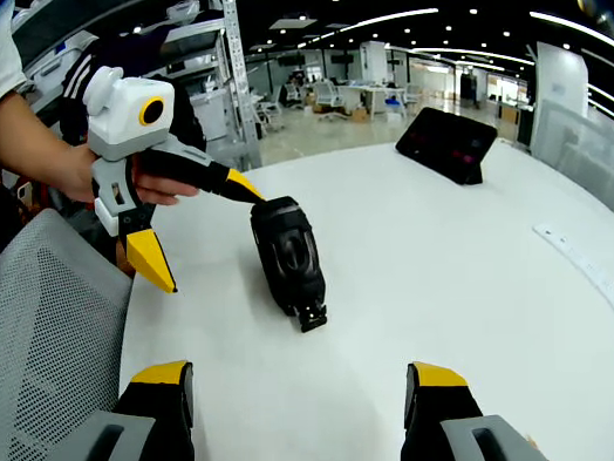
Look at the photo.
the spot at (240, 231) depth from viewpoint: 33.1 cm.
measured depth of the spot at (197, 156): 23.2 cm.
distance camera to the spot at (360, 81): 469.2 cm.
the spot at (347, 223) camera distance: 31.9 cm.
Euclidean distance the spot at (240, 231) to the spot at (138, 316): 17.5 cm.
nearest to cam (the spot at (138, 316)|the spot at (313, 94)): The spot at (138, 316).
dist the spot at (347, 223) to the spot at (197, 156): 19.9 cm.
